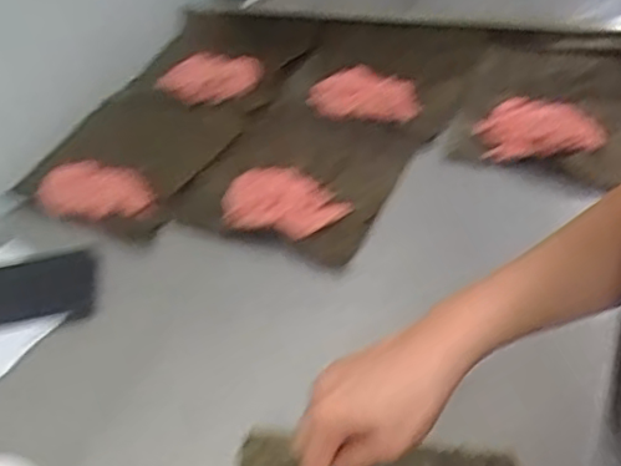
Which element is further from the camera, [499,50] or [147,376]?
[499,50]

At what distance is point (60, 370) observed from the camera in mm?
607

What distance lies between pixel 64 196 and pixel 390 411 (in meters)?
0.465

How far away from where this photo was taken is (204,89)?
847 mm

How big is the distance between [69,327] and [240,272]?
15.9cm

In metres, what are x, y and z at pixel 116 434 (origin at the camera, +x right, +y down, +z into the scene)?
(-0.151, 0.157, 0.584)

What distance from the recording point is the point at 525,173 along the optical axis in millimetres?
688

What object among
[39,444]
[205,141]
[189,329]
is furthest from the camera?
[205,141]

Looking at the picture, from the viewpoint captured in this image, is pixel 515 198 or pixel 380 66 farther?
pixel 380 66

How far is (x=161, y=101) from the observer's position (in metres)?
0.841

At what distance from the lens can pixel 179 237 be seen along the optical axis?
70.8cm

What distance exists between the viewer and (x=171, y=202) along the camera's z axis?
2.433 ft

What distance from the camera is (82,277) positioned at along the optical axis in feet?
2.269

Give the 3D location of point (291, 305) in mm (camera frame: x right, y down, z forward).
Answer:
(-16, 63, 639)

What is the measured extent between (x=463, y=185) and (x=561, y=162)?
0.098 metres

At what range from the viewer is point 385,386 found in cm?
41.3

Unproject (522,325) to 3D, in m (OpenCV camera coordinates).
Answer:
(0.123, 0.054, 0.421)

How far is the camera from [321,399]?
1.392 feet

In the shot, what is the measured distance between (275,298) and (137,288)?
0.131 metres

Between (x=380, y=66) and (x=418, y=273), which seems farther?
(x=380, y=66)

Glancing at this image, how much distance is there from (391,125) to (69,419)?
41.9cm

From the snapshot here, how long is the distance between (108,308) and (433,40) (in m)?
0.462

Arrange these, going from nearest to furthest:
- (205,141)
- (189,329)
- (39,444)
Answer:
(39,444) → (189,329) → (205,141)
